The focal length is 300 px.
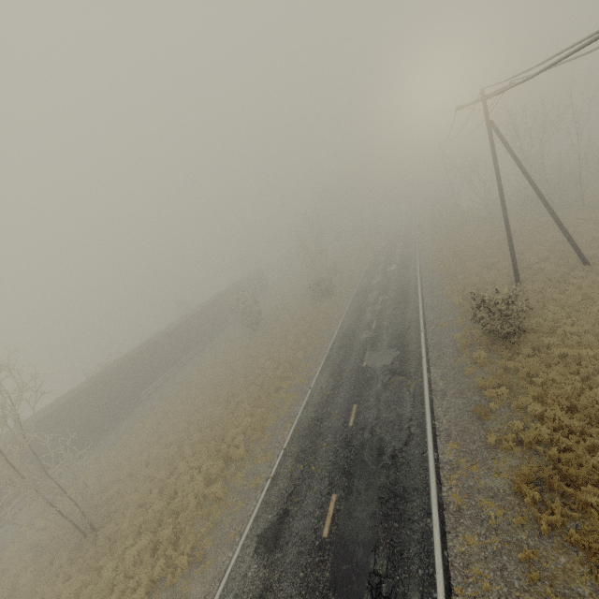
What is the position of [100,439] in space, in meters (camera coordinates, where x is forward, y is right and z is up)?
(26.62, -17.68, -12.44)

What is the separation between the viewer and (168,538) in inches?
523

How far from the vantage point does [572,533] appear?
7.67m

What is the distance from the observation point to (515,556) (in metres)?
7.90

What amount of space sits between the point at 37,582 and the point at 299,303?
105 ft

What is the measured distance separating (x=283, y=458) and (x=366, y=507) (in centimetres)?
536

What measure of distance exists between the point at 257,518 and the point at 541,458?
10.7 m

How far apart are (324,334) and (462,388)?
1458cm

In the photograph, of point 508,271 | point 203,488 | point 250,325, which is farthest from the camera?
point 250,325

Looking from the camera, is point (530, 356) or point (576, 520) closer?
point (576, 520)

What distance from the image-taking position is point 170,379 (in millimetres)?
34031

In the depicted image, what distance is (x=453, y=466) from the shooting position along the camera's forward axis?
10.8 meters

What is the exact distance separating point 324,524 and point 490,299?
43.1 ft

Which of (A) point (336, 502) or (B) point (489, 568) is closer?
(B) point (489, 568)

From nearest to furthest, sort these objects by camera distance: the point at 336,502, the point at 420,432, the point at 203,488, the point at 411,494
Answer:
the point at 411,494 < the point at 336,502 < the point at 420,432 < the point at 203,488

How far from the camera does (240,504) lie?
13555 mm

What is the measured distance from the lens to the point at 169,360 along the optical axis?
3409cm

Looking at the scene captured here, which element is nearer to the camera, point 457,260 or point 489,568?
point 489,568

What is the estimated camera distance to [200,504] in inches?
587
